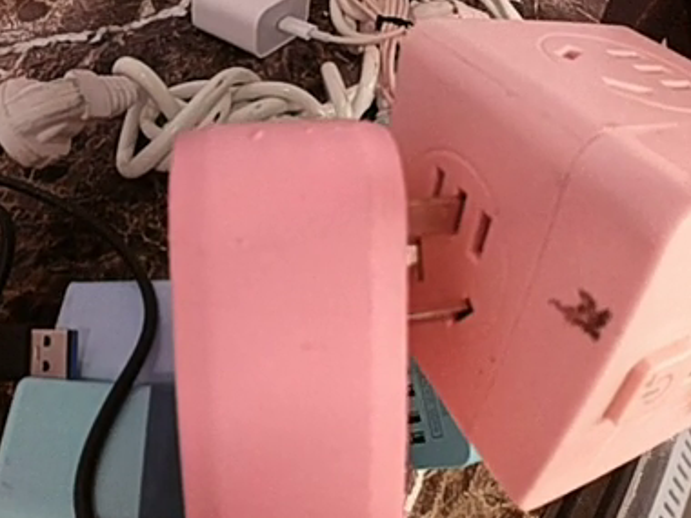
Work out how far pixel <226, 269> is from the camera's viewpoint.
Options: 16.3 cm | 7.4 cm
7.4 cm
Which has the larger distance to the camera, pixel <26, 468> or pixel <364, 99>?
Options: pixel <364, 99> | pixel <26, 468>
pixel <364, 99>
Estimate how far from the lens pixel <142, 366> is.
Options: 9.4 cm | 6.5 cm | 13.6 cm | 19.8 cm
13.6 cm
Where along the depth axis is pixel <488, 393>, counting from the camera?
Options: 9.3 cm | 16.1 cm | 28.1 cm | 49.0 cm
9.3 cm
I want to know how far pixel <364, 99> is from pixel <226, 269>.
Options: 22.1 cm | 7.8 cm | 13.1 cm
22.1 cm
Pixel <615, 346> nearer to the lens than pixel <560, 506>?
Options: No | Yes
Yes
